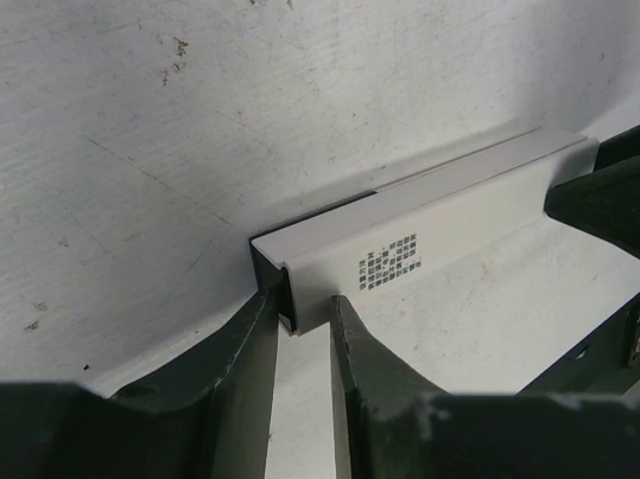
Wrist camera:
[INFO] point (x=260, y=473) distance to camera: 0.107 m
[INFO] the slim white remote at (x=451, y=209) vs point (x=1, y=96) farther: The slim white remote at (x=451, y=209)
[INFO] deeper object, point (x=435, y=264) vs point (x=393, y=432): Point (x=435, y=264)
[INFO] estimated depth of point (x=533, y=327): 0.287 m
